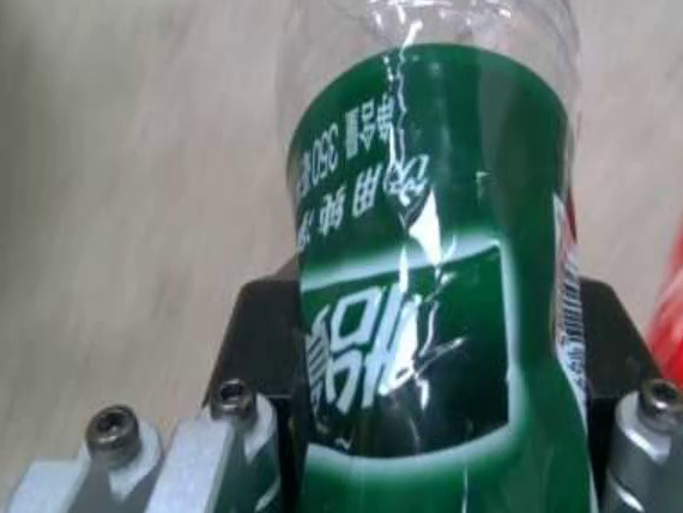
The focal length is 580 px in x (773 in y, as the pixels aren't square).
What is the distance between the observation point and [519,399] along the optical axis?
8.0cm

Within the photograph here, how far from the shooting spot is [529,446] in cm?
7.9

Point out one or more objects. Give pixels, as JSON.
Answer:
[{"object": "bottle", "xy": [439, 321]}]

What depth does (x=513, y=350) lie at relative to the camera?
0.268 feet

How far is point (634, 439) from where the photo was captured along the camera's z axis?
0.083 meters

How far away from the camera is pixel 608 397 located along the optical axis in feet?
0.294
